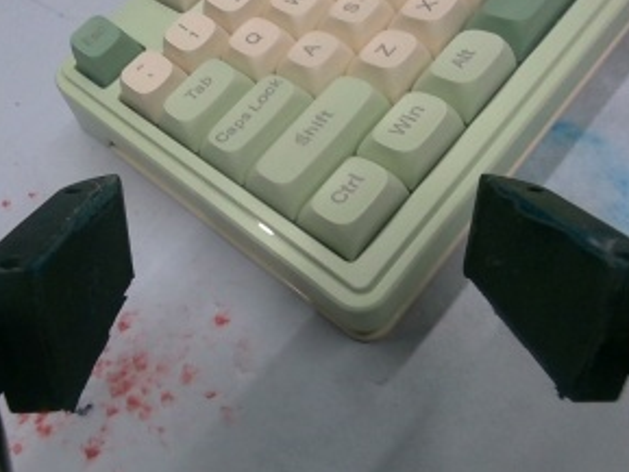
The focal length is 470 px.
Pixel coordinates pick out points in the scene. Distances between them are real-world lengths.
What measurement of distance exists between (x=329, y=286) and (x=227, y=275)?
0.043 m

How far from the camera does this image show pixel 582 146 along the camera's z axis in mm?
136

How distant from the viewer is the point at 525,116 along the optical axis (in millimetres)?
122

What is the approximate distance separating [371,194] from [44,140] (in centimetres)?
15.1

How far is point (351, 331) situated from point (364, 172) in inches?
1.59

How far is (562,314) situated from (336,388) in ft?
0.194

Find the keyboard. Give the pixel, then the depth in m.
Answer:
(358, 138), 0.123 m

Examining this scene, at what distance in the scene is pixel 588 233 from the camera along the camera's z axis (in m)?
0.078

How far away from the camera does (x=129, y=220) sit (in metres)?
0.159

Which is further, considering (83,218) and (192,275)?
(192,275)

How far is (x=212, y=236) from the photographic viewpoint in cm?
14.9

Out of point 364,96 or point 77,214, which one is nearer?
point 77,214

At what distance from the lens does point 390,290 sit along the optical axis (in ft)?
0.359

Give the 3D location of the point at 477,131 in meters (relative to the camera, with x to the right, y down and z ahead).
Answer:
(0.040, -0.026, 0.120)

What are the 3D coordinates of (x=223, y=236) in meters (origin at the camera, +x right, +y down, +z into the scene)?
(-0.029, 0.000, 0.147)

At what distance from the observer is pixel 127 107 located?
14.4cm

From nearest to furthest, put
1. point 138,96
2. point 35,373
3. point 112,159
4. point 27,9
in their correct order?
point 35,373
point 138,96
point 112,159
point 27,9

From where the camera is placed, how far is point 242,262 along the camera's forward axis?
14.3cm
